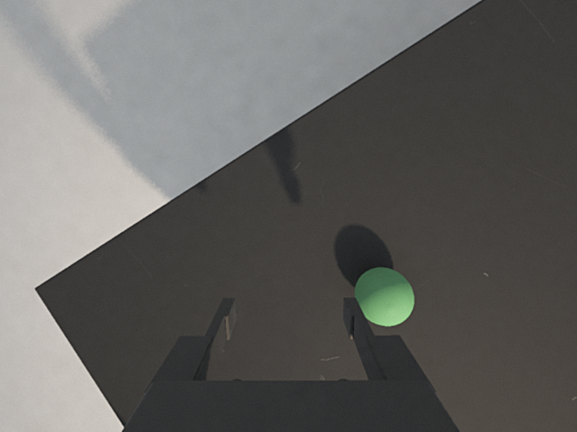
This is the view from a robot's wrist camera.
the spot at <553, 217> further from lens than the spot at <207, 117>
Write 1 for yes and 0 for no.
=> 0
I need the actual distance from the spot at <261, 230> to the ball at <385, 296>, not the on-screen one.
=> Somewhere around 112 millimetres.
How far from the spot at <415, 156> is the spot at <553, 217>?
=> It's about 112 millimetres.
Report the depth value at the ball at <385, 296>.
=> Estimated at 176 millimetres.
